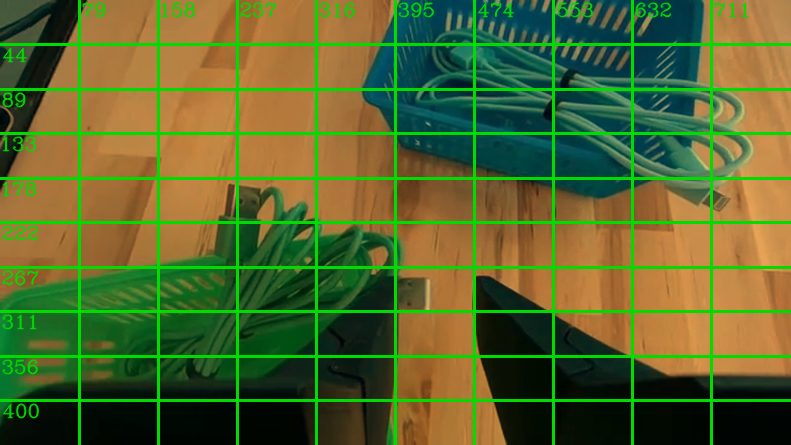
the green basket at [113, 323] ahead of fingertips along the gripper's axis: 7.3 centimetres
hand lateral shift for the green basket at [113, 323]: Left 15.7 centimetres
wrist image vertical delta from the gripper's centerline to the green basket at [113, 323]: Down 6.1 centimetres
